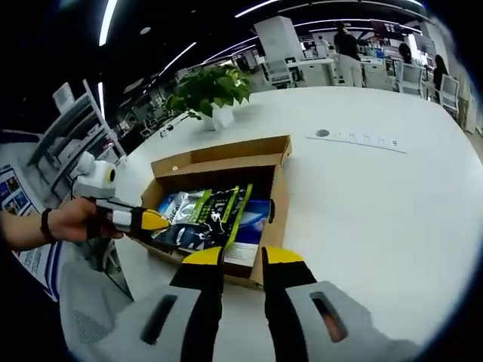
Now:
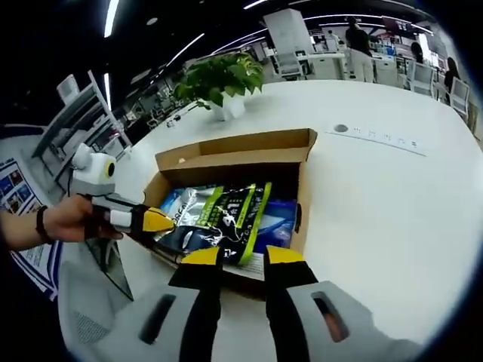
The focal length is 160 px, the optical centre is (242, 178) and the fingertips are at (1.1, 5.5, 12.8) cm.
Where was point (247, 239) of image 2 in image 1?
[231, 231]
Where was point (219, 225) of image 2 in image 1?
[207, 222]
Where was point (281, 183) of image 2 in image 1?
[260, 184]
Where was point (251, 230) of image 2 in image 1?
[234, 224]
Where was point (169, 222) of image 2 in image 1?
[164, 221]
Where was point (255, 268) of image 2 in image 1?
[237, 254]
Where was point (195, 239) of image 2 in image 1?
[187, 234]
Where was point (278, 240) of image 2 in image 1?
[258, 232]
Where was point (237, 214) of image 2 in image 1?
[222, 211]
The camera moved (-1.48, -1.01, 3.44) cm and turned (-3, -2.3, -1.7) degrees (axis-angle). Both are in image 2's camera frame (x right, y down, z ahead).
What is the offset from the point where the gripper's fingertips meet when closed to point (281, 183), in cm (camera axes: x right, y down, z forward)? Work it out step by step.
In image 1: (260, 184)
Lens distortion: small
Corrected for the turn = (260, 184) rotated by (3, 2.3, 1.7) degrees = (266, 176)
Shift in x = 266 - 281 = -15 px
Pixels from centre = 266 - 242 = 24 px
Depth = (focal length * move right - pixels from centre * move ahead) / shift = (160 * (-1.48) - 24 * 3.44) / (-15) = (-236.8 - 82.56) / (-15) = -319.36 / (-15) = 21.3 cm
Right of the camera: about 5.4 cm
Down from the camera: about 0.7 cm
From the fingertips = (right, down, depth) - fingertips = (5.4, 0.7, 21.3) - (1.1, 5.5, 12.8) = (4.3, -4.8, 8.5) cm
Between the fingers? no
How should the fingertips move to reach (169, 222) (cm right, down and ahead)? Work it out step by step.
In image 1: (164, 221)
Lens distortion: too large to triangulate
Depth: about 20.8 cm
Right of the camera: about -10.6 cm
Down from the camera: about 6.3 cm
From the fingertips = (right, down, depth) - fingertips = (-10.6, 6.3, 20.8) - (1.1, 5.5, 12.8) = (-11.7, 0.8, 8.0) cm
Between the fingers? no
